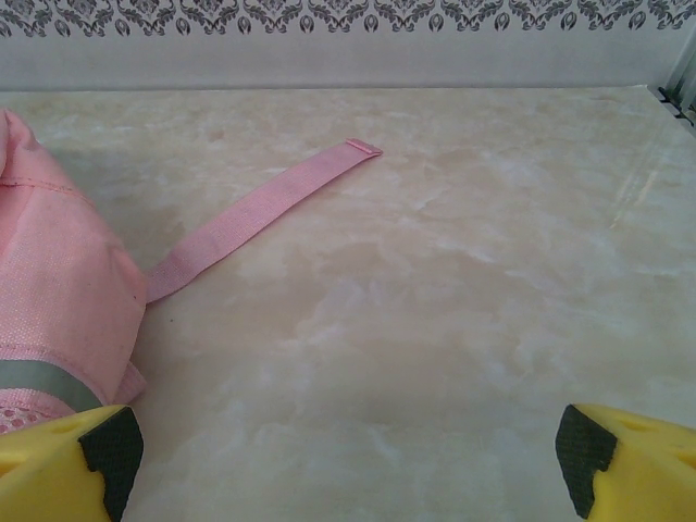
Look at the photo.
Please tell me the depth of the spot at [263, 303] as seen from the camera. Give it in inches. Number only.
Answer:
8.8
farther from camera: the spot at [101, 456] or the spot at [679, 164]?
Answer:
spot at [679, 164]
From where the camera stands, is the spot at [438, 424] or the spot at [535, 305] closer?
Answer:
spot at [438, 424]
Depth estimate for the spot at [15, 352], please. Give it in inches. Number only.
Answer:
5.0
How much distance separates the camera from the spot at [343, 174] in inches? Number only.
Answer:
11.9
